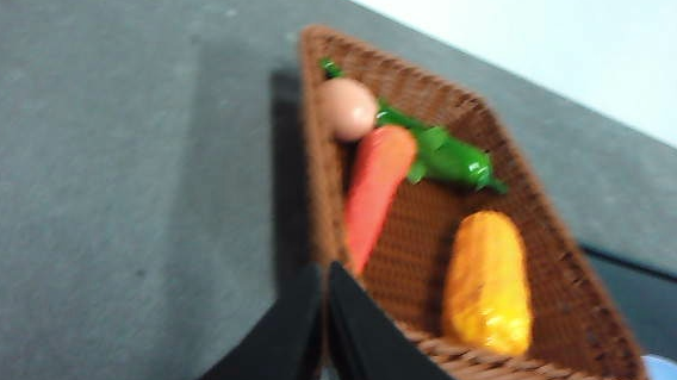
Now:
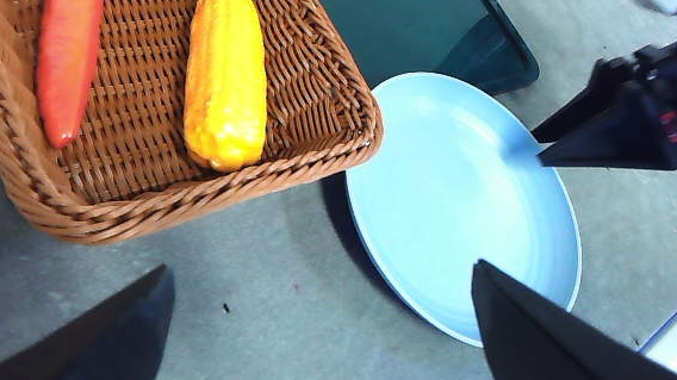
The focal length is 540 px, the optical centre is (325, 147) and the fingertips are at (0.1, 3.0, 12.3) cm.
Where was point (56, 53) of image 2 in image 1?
[360, 210]
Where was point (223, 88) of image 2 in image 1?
[496, 281]
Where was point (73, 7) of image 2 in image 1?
[378, 185]
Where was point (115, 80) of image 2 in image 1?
[382, 258]
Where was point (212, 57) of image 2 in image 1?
[484, 256]
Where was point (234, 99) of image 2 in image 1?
[506, 293]
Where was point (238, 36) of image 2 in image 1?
[508, 249]
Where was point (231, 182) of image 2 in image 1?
[505, 363]
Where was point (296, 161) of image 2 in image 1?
[566, 374]
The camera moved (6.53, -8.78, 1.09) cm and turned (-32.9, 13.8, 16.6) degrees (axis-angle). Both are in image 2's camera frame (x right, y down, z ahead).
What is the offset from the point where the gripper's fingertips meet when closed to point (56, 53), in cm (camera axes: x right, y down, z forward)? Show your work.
In image 1: (360, 210)
Lens distortion: small
Corrected for the turn = (360, 210) rotated by (32.9, -13.8, -16.6) degrees = (192, -111)
Shift in y = -111 - 53 = -164 px
Pixels from centre = -111 - 147 = -258 px
Depth = (focal length * move down - pixels from centre * move ahead) / shift = (540 * (-8.78) - (-258) * 1.09) / (-164) = (-4741.2 - (-281.22)) / (-164) = -4459.98 / (-164) = 27.2 cm
Right of the camera ~ -13.4 cm
Down from the camera ~ -4.7 cm
From the fingertips = (right, down, depth) - fingertips = (-13.4, -4.7, 27.2) - (0.1, 3.0, 12.3) = (-13.5, -7.7, 14.9) cm
Would the fingertips close on that exact spot? no
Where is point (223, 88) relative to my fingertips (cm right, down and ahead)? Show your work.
In image 1: (496, 281)
Lens distortion: small
Corrected for the turn = (496, 281) rotated by (32.9, -13.8, -16.6) degrees = (348, -71)
Shift in y = -71 - 88 = -159 px
Pixels from centre = -71 - 147 = -218 px
Depth = (focal length * move down - pixels from centre * move ahead) / shift = (540 * (-8.78) - (-218) * 1.09) / (-159) = (-4741.2 - (-237.62)) / (-159) = -4503.58 / (-159) = 28.3 cm
Right of the camera = (x - centre x) * depth / focal length = (223 - 325) * 28.3 / 540 = -5.3 cm
Down from the camera = (y - centre y) * depth / focal length = (88 - 147) * 28.3 / 540 = -3.1 cm
From the fingertips = (right, down, depth) - fingertips = (-5.3, -3.1, 28.3) - (0.1, 3.0, 12.3) = (-5.4, -6.1, 16.0) cm
Would the fingertips close on that exact spot? no
